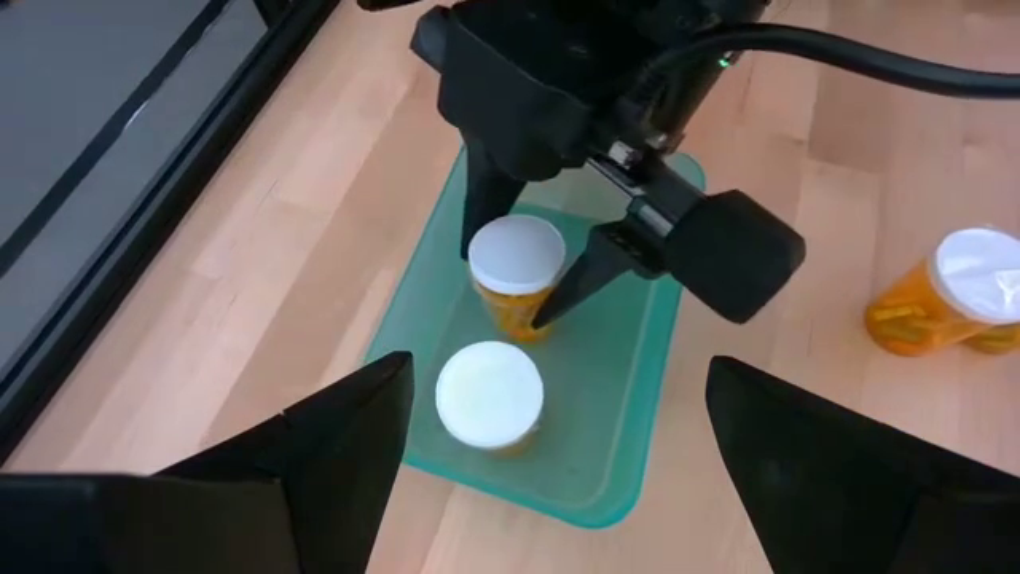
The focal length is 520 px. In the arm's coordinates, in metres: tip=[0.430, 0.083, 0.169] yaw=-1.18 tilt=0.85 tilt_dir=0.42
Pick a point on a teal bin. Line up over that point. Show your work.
Teal bin: pixel (576, 477)
Spot straight below the gripper: (550, 494)
Error right in the image ≈ 0.013 m
Error up in the image ≈ 0.009 m
Image right, in the arm's axes = (cos(yaw), sin(yaw)) = (cos(-1.18), sin(-1.18)) = (0.381, -0.925)
Image up, in the arm's axes = (-sin(yaw), cos(yaw)) = (0.925, 0.381)
Move = error right × image right + error up × image up = 0.013 × (0.381, -0.925) + 0.009 × (0.925, 0.381) = (0.013, -0.009) m
Goal = tip + move = (0.430, 0.083) + (0.013, -0.009) = (0.443, 0.074) m
Length of the move = √(0.013² + (-0.009)²) = 0.016 m
Already lined up (within 0.02 m)? 0.016 < 0.02, so yes
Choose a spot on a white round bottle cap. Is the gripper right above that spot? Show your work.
White round bottle cap: pixel (490, 381)
Spot straight below the gripper: (550, 494)
Error right in the image ≈ -0.025 m
Error up in the image ≈ 0.036 m
Image right, in the arm's axes = (cos(yaw), sin(yaw)) = (cos(-1.18), sin(-1.18)) = (0.381, -0.925)
Image up, in the arm's axes = (-sin(yaw), cos(yaw)) = (0.925, 0.381)
Move = error right × image right + error up × image up = -0.025 × (0.381, -0.925) + 0.036 × (0.925, 0.381) = (0.024, 0.037) m
Goal = tip + move = (0.430, 0.083) + (0.024, 0.037) = (0.454, 0.120) m
Length of the move = √(0.024² + 0.037²) = 0.044 m
Lined up (within 0.02 m)? 0.044 ≥ 0.02, so no
